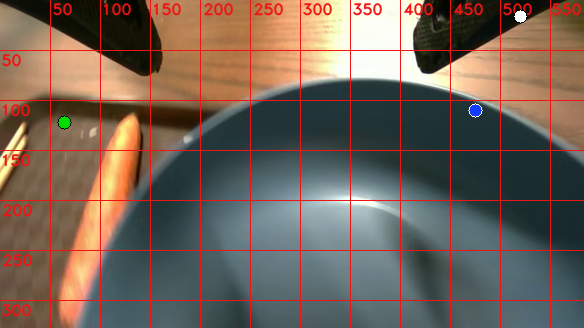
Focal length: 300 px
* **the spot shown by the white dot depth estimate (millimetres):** 62
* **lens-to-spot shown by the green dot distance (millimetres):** 253
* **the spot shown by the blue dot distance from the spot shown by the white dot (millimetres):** 55
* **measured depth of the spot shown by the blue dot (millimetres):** 111
